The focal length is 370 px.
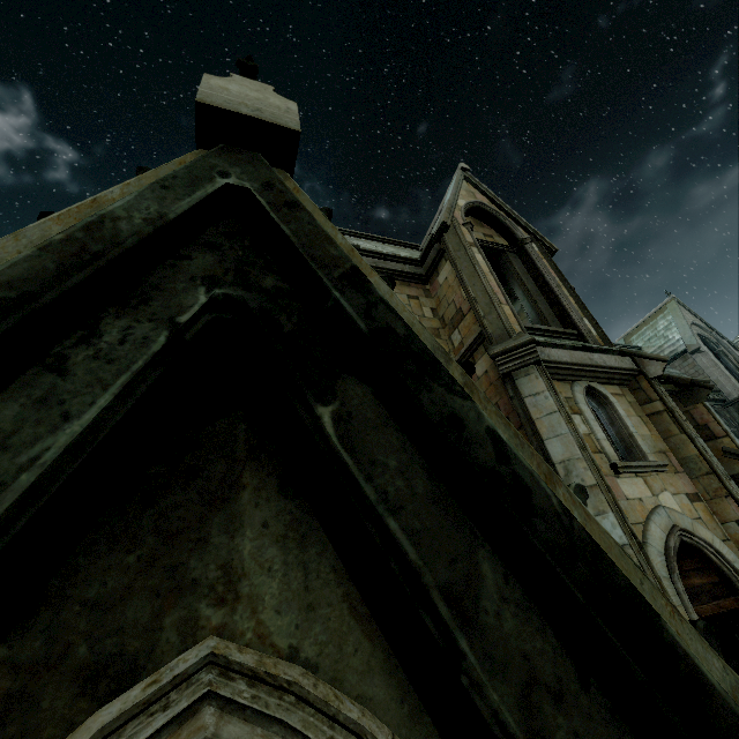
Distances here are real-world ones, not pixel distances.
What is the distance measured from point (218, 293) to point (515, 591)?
1293 mm

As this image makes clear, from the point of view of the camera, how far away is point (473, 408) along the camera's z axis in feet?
3.91

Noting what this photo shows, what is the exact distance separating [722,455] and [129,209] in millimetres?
12783

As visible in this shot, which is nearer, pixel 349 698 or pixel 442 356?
pixel 349 698

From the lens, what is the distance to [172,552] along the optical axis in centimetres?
111

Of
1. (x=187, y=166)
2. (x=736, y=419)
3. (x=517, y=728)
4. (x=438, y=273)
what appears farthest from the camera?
(x=736, y=419)

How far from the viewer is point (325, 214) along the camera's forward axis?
1.88 m

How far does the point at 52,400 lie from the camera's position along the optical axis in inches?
35.8

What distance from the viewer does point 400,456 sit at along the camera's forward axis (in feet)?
3.76

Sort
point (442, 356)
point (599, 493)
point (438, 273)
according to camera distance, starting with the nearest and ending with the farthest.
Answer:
1. point (442, 356)
2. point (599, 493)
3. point (438, 273)

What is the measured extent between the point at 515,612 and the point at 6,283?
1.56 m

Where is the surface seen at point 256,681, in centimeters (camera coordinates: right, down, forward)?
(-31, 86, 102)

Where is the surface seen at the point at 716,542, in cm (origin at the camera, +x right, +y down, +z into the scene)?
(647, 322, 689)

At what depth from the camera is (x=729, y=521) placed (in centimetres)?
726

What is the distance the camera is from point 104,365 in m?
1.00

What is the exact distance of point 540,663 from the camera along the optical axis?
92 centimetres

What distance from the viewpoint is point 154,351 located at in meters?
1.06

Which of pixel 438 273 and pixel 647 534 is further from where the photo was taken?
pixel 438 273

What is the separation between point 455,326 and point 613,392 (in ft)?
13.9

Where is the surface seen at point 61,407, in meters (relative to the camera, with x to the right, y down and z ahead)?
(-0.75, 0.09, 0.90)

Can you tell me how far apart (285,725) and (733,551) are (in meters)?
9.58

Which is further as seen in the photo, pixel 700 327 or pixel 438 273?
pixel 700 327

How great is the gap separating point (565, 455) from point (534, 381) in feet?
5.15
